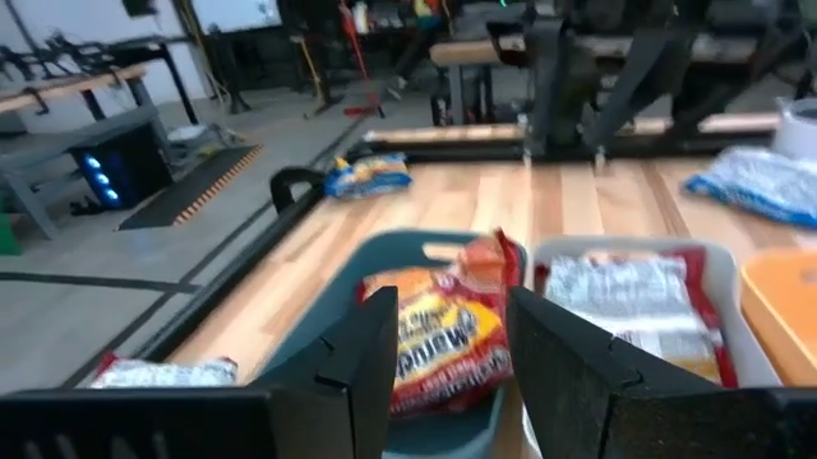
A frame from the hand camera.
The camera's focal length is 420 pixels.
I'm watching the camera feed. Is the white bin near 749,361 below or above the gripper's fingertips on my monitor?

below

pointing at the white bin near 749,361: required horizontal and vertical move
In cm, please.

20.0 to the right, 10.6 down

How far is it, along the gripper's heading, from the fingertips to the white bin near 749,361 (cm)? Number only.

11.6

